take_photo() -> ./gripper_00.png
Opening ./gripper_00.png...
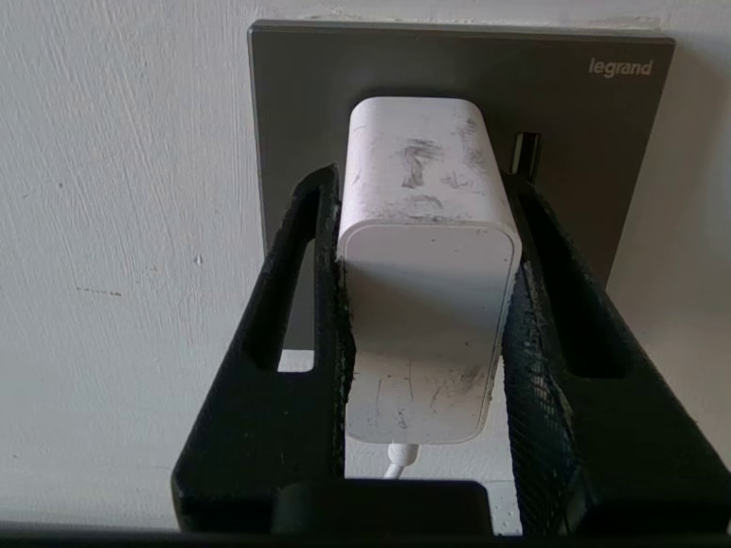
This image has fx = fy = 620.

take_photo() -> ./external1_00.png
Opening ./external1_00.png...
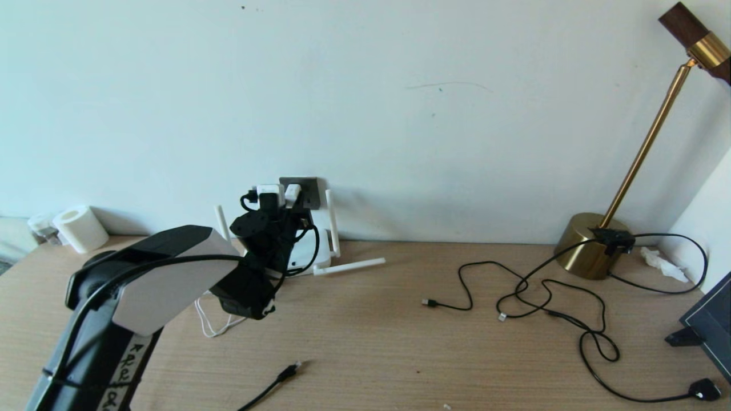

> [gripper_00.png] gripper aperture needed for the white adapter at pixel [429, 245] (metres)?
0.029 meters
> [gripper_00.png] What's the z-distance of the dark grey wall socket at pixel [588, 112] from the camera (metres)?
0.134 meters
